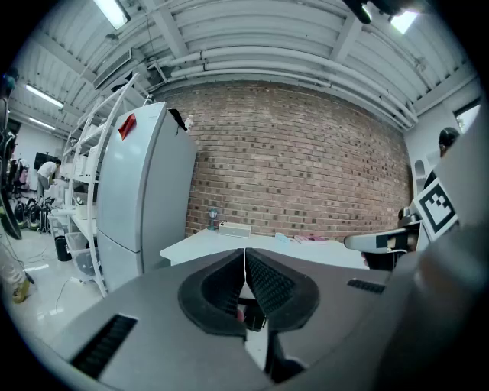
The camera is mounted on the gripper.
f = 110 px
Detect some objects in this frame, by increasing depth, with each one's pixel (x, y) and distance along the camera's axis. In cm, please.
white rectangular box: [225, 228]; 86.2 cm
light blue cloth: [280, 237]; 86.7 cm

